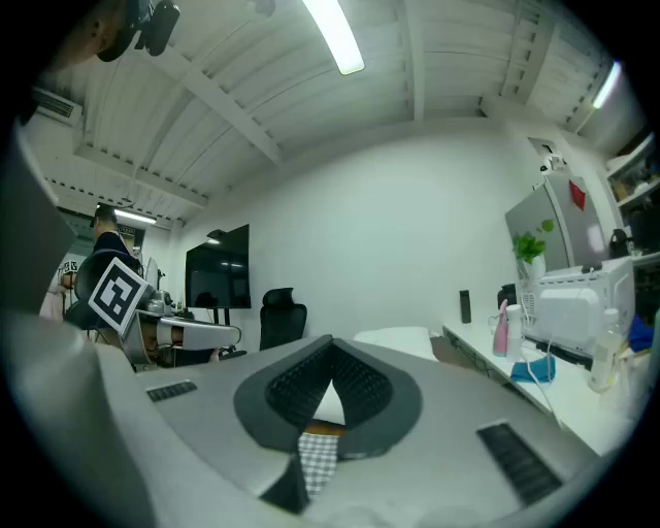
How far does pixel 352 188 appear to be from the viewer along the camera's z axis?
1342 mm

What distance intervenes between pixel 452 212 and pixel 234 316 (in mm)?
2484

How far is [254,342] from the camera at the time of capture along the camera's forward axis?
1515 mm

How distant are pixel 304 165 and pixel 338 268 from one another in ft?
4.175

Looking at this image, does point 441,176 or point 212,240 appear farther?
point 212,240

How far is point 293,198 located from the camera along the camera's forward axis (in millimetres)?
1585

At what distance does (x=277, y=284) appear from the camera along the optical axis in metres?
1.489

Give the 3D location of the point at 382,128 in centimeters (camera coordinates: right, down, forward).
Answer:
(55.1, -144.3, 131.8)

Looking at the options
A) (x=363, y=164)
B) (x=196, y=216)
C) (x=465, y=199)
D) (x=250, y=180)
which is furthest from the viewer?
(x=196, y=216)

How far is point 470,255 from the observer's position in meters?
0.907

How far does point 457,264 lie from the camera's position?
94.0cm

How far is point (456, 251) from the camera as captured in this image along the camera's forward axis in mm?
954

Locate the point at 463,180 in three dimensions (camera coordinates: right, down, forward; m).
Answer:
(1.111, -0.681, 0.973)

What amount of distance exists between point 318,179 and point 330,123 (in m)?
0.734

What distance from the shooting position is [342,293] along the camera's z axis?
1234mm

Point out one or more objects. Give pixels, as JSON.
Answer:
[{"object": "fabric", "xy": [318, 459]}]

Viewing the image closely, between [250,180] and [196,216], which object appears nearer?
[250,180]

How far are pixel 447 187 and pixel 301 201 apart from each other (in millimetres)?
1358
